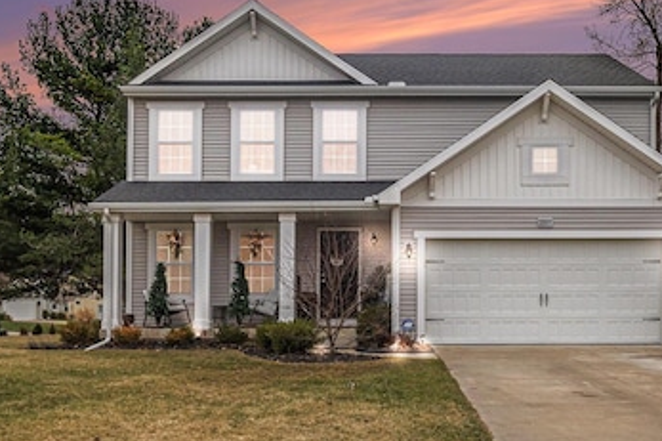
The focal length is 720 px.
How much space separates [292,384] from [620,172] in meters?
9.63

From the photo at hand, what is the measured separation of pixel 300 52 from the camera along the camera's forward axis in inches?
778

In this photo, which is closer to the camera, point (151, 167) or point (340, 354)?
point (340, 354)

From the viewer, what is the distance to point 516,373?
1172cm

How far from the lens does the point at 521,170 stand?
1612 centimetres

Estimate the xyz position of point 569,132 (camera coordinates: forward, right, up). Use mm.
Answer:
(16152, 5446, 2003)

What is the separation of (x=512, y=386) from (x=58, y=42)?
1317 inches

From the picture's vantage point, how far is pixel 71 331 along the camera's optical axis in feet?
54.6

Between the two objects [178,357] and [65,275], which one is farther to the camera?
[65,275]

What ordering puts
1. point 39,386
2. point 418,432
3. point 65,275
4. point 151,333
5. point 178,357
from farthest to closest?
point 65,275, point 151,333, point 178,357, point 39,386, point 418,432

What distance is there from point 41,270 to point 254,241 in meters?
16.8

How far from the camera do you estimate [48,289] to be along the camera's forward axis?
3319cm

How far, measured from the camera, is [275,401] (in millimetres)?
9306

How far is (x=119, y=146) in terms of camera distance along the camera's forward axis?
29805 mm

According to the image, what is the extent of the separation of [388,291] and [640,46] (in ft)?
64.8

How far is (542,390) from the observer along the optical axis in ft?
33.2

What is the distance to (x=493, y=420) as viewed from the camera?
819 cm

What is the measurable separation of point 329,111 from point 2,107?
2148cm

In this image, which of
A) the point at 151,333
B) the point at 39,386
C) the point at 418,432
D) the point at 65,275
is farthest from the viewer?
the point at 65,275

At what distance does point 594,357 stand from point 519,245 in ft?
11.3

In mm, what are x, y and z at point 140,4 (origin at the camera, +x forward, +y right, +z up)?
(39734, -9853, 11208)

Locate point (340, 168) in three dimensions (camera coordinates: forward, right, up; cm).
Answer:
(1904, 28, 133)
